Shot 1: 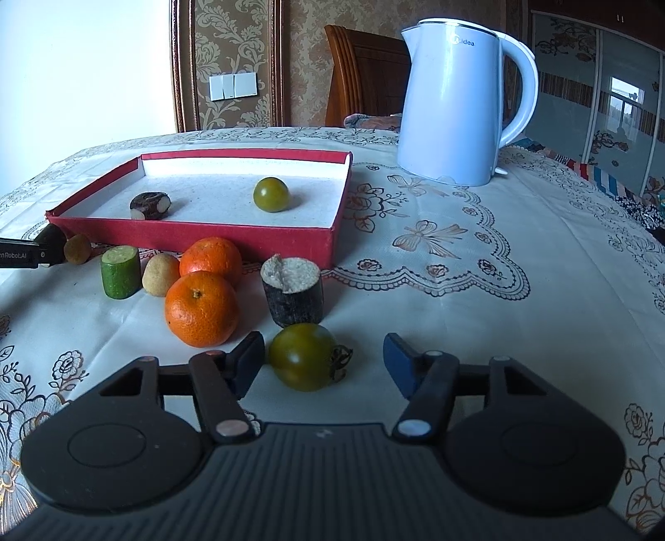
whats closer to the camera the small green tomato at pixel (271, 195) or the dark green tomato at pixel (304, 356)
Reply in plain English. For the small green tomato at pixel (271, 195) versus the dark green tomato at pixel (304, 356), closer to the camera is the dark green tomato.
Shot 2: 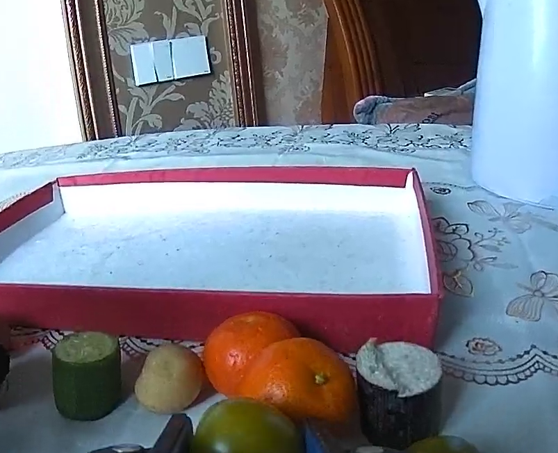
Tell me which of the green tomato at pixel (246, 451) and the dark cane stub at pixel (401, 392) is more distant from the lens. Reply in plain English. Of the pair the green tomato at pixel (246, 451) and the dark cane stub at pixel (401, 392), the one farther out is the dark cane stub.
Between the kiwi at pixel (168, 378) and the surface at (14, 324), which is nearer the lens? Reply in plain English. Checking the surface at (14, 324) against the kiwi at pixel (168, 378), the one with less depth is the kiwi at pixel (168, 378).
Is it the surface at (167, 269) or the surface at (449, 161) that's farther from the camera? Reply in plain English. Given the surface at (167, 269) and the surface at (449, 161), the farther one from the lens is the surface at (449, 161).
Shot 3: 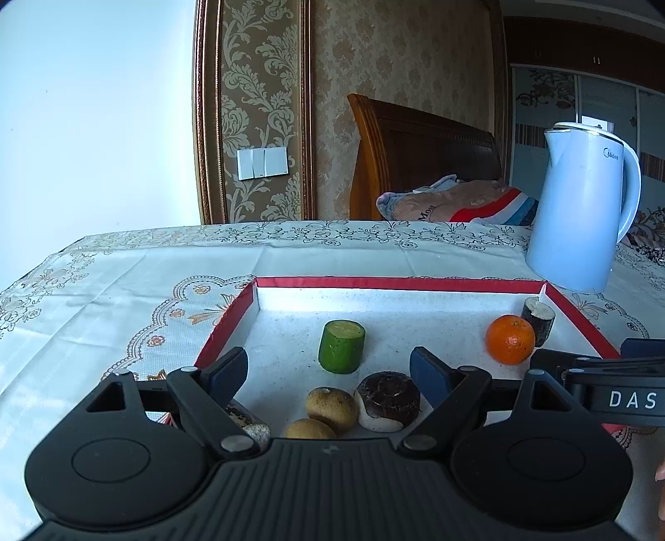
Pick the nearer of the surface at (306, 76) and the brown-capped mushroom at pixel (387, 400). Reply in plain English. When the surface at (306, 76) and the brown-capped mushroom at pixel (387, 400) are compared by distance to the camera, the closer is the brown-capped mushroom at pixel (387, 400).
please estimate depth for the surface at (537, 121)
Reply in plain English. The surface at (537, 121) appears at a camera distance of 2628 mm.
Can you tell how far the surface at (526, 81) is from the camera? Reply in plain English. Measured from the camera, the surface at (526, 81) is 2512 mm away.
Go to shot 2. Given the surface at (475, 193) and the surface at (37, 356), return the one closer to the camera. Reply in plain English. Out of the surface at (475, 193) and the surface at (37, 356), closest to the camera is the surface at (37, 356).
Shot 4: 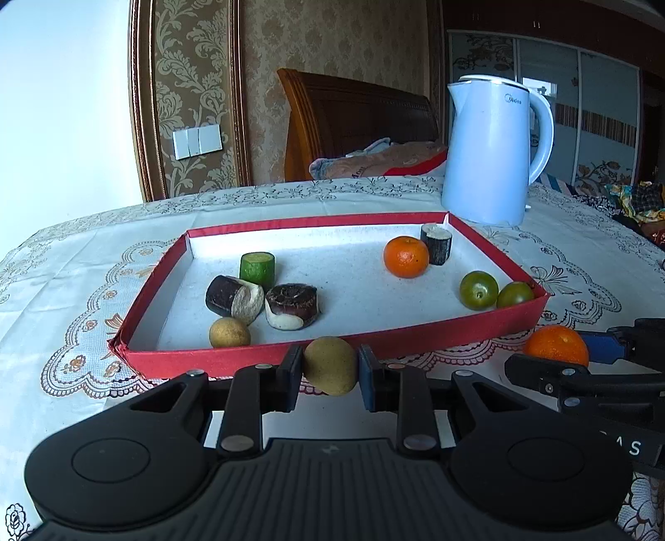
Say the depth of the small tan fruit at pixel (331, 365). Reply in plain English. In this image, the depth of the small tan fruit at pixel (331, 365) is roughly 135 mm.
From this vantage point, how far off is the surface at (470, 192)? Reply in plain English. The distance between the lens and the surface at (470, 192) is 433 mm.
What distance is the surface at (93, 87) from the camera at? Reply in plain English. Measured from the camera, the surface at (93, 87) is 545 mm away.
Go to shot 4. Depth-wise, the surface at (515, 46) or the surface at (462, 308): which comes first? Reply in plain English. Between the surface at (515, 46) and the surface at (462, 308), the one more in the foreground is the surface at (462, 308).
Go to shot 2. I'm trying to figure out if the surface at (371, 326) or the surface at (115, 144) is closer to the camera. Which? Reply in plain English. Between the surface at (371, 326) and the surface at (115, 144), the lens is nearest to the surface at (371, 326).
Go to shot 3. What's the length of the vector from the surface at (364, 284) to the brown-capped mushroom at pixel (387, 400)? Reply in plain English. The brown-capped mushroom at pixel (387, 400) lies at a distance from the surface at (364, 284) of about 139 mm.
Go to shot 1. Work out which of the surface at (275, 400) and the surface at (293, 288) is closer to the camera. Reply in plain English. Between the surface at (275, 400) and the surface at (293, 288), the one that comes first in depth is the surface at (275, 400).
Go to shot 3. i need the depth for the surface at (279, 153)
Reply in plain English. The distance between the lens and the surface at (279, 153) is 917 mm.
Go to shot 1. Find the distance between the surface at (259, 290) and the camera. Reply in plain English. The surface at (259, 290) lies at roughly 207 mm from the camera.
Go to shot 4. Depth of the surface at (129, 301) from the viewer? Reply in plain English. The camera's distance to the surface at (129, 301) comes out to 266 mm.
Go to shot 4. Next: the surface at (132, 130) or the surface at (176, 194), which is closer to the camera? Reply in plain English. Checking the surface at (132, 130) against the surface at (176, 194), the one with less depth is the surface at (132, 130).
